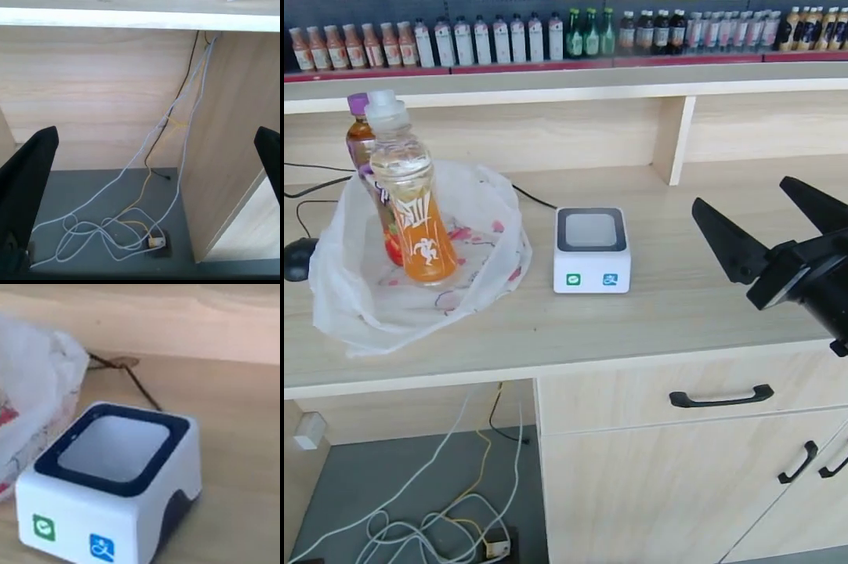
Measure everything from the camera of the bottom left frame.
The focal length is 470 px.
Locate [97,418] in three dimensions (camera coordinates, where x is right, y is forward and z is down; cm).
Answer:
(-3.4, 37.7, -0.4)

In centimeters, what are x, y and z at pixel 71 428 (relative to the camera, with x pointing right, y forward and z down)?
(-5.3, 36.5, 0.3)

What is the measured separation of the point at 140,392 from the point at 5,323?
7.05 inches

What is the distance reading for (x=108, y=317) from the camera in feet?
2.25

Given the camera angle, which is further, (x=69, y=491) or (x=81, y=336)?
(x=81, y=336)

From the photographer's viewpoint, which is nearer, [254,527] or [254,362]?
[254,527]

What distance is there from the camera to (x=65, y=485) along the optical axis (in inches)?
12.32

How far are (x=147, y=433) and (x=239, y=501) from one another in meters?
0.10

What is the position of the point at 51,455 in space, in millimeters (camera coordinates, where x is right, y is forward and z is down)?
(-63, 341, 22)

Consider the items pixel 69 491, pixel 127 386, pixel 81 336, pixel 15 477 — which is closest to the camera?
pixel 69 491

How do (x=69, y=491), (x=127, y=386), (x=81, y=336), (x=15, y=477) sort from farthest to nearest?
(x=81, y=336), (x=127, y=386), (x=15, y=477), (x=69, y=491)

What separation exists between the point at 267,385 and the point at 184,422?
0.820 ft

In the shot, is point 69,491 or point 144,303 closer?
point 69,491

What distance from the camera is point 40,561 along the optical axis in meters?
0.33

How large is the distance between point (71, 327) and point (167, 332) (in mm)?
153

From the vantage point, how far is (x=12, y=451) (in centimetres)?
40.2

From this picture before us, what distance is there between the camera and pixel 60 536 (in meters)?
0.32

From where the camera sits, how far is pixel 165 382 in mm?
595

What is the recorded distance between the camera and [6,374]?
1.807 feet

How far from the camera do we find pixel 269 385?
56.9 cm

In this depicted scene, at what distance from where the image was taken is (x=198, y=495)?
390 mm

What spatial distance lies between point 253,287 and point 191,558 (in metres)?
0.39

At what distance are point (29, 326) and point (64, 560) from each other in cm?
31.9
